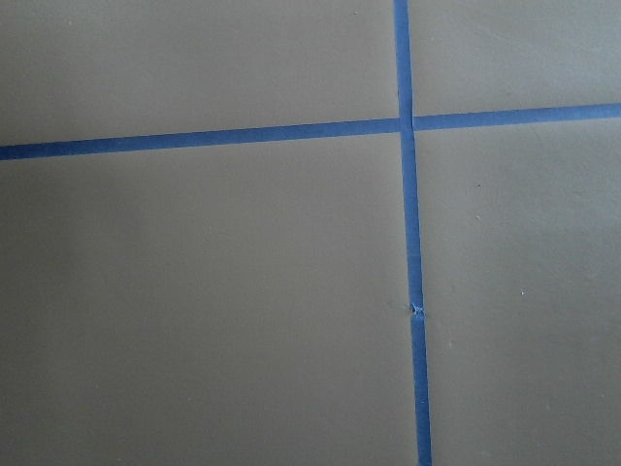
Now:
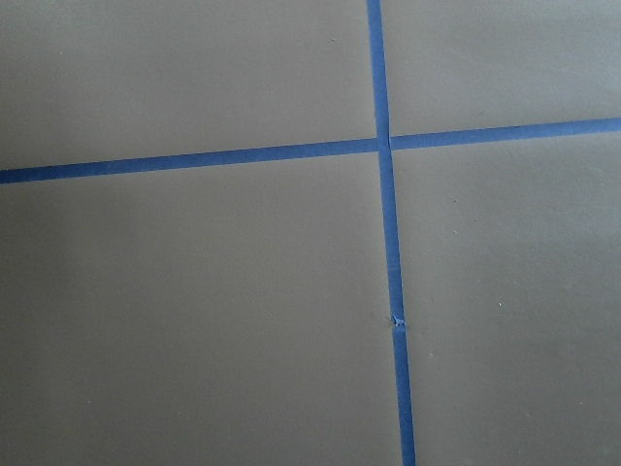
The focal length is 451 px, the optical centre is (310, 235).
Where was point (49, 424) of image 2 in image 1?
[55, 410]
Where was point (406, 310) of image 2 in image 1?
[425, 297]
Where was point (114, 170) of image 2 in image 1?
[123, 147]
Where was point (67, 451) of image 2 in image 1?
[73, 438]
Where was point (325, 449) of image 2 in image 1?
[339, 438]
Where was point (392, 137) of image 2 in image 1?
[415, 117]
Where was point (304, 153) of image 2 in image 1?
[322, 133]
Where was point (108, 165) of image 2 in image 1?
[117, 142]
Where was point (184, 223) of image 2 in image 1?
[197, 204]
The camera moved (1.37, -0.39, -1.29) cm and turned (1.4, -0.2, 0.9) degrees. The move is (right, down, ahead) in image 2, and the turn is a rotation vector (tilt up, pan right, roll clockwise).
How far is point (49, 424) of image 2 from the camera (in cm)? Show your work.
In image 1: (55, 410)
Lens distortion: small
Without the rotation = (55, 410) rotated by (-1.4, 0.2, -0.9) degrees = (57, 426)
Parallax in x = 57 - 49 = 8 px, too small to triangulate
Estimated depth: about 34.2 cm
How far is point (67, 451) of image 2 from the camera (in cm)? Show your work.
In image 1: (73, 438)
Lens distortion: small
Without the rotation = (73, 438) rotated by (-1.4, 0.2, -0.9) degrees = (76, 455)
Parallax in x = 76 - 67 = 9 px, too small to triangulate
Estimated depth: about 34.3 cm
